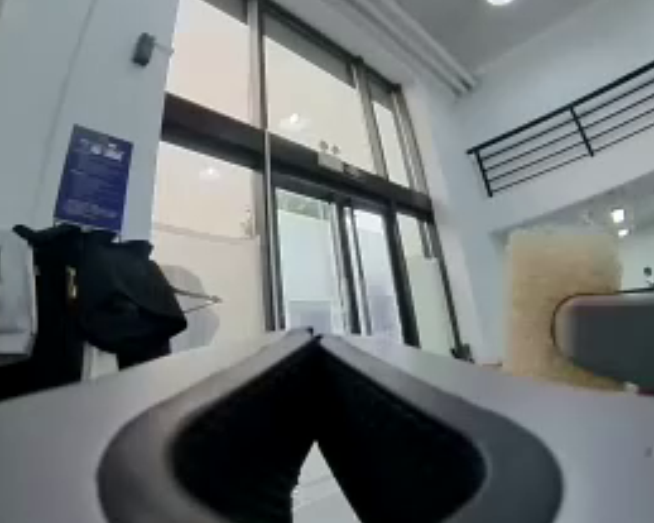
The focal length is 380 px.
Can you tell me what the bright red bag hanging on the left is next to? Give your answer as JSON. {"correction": "The bag-like item on the left is black, not bright red", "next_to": "a white wall"}
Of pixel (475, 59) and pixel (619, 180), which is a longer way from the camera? pixel (475, 59)
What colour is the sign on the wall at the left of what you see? The sign on the wall is dark blue.
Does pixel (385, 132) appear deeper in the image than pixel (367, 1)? yes
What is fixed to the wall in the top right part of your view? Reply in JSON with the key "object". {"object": "a metal railing"}
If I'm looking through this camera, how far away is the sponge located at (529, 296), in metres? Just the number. 0.15
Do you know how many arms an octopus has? Eight arms.
